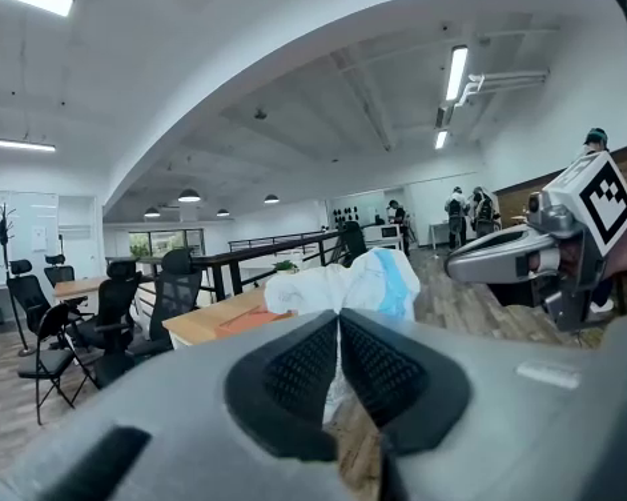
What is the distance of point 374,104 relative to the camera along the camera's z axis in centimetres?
317.5

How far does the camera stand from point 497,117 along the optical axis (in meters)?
2.861

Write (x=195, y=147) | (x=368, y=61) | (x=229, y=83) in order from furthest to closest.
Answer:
(x=195, y=147), (x=368, y=61), (x=229, y=83)

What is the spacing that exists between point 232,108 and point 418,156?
15.756ft

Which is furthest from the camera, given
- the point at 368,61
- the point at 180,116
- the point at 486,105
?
the point at 486,105

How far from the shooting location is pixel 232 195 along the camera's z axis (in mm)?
6111

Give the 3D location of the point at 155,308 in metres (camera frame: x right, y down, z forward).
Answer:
(-1.138, 0.453, 1.279)

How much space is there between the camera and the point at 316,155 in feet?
17.658

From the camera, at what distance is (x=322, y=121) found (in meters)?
3.909

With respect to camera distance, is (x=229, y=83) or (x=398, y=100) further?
(x=398, y=100)

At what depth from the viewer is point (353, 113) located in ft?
11.949

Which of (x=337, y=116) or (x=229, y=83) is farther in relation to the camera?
(x=337, y=116)

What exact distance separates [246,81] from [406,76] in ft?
9.733

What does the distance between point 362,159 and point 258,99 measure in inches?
130.59

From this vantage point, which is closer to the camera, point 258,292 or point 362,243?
point 258,292

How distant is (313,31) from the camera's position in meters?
0.687

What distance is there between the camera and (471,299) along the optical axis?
204.7cm

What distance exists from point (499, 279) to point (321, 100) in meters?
4.110

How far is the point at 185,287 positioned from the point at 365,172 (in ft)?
16.970

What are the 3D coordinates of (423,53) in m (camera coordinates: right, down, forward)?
(1.574, -2.796, 1.781)

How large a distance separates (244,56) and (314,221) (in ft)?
14.238

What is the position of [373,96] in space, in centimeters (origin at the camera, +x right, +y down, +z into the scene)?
(108.5, -283.3, 293.2)

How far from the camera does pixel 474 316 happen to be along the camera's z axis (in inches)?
66.96
